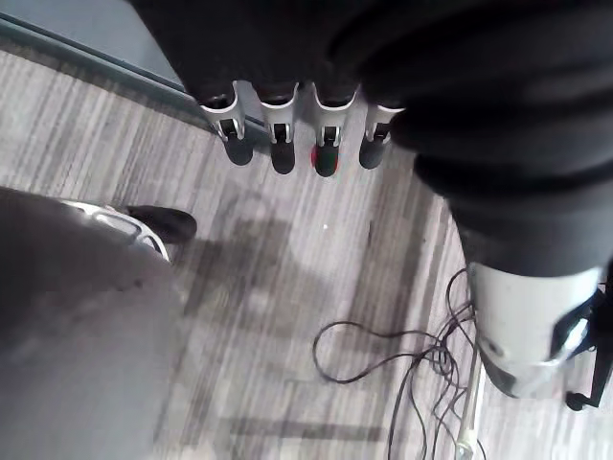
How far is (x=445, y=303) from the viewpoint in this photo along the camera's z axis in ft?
2.62

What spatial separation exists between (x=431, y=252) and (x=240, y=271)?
498 millimetres

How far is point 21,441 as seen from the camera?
9.4 centimetres

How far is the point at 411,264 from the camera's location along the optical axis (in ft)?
2.49

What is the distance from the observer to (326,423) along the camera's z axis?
667 millimetres

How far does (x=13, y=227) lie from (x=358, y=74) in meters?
0.14

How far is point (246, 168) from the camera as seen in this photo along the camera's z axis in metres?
0.62

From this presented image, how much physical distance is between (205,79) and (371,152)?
9.6 centimetres

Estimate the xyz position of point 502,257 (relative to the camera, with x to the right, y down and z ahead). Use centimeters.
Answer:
(5.1, 0.5, 8.1)

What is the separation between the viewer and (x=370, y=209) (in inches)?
28.39

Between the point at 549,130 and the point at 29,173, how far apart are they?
69.2 cm

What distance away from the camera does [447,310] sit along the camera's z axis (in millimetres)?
799

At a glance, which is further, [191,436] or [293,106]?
[191,436]

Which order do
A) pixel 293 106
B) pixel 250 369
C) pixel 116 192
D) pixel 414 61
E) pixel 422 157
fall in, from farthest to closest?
pixel 250 369
pixel 116 192
pixel 293 106
pixel 422 157
pixel 414 61

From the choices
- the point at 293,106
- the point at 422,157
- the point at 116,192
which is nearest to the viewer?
the point at 422,157

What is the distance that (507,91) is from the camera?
0.170ft

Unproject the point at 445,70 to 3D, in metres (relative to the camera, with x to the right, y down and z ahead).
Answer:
(0.024, -0.031, 0.054)

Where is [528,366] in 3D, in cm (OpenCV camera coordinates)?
(8.0, 4.8, 11.1)

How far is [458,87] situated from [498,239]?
4.1 cm

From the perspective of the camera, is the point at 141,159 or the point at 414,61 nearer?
the point at 414,61

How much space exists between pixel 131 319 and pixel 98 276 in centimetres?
2.9

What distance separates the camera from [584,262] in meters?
0.07
